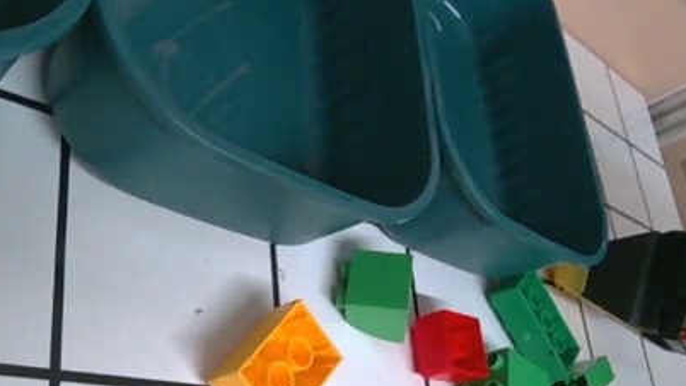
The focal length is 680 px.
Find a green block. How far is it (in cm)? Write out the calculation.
Position in the image: (524, 306)
Edges: (509, 280), (564, 377)
Size in pixels = sqrt((564 - 509)^2 + (377 - 280)^2) = 112 px
Real size ≈ 6.6 cm
Distance from the camera = focal length * real size / size in pixels = 680 * 6.6 / 112 = 40.1 cm
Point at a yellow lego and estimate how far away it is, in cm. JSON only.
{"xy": [273, 374], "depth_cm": 26.2}
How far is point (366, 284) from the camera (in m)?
0.314
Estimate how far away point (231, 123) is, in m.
0.310
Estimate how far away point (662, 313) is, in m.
0.411
